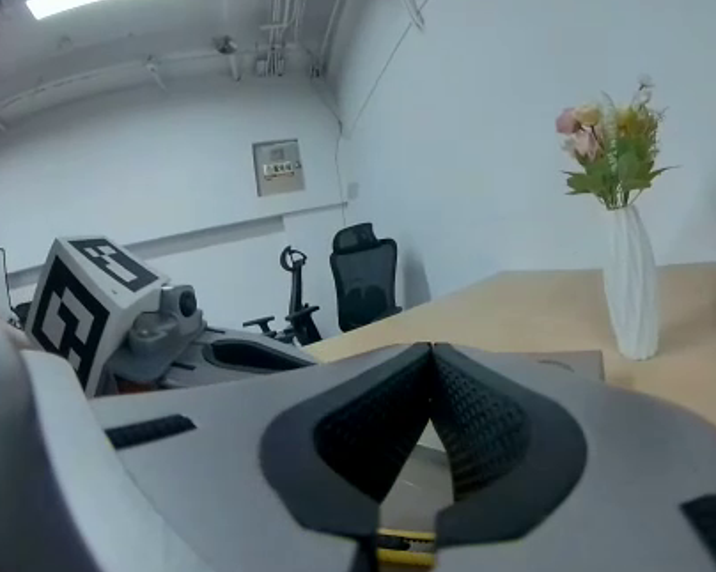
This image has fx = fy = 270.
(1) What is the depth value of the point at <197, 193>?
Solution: The point at <197, 193> appears at a camera distance of 242.6 centimeters.
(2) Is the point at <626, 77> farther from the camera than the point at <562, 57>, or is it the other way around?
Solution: Comparing the point at <626, 77> with the point at <562, 57>, the object at greater depth is the point at <562, 57>.
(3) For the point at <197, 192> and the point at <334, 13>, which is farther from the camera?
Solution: Comparing the point at <197, 192> with the point at <334, 13>, the object at greater depth is the point at <197, 192>.
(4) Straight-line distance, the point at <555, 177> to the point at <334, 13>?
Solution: From the point at <555, 177> to the point at <334, 13> it is 238.6 centimeters.
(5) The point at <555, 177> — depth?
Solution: Seen from the camera, the point at <555, 177> lies at a depth of 63.3 centimeters.
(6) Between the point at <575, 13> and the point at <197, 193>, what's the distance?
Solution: Straight-line distance, the point at <575, 13> to the point at <197, 193>: 299.6 centimeters.
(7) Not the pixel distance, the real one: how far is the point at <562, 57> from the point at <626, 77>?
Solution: Measured in 3D, the distance from the point at <562, 57> to the point at <626, 77> is 21.5 centimeters.
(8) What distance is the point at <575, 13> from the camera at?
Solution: From the viewpoint of this photo, the point at <575, 13> is 31.3 centimeters away.
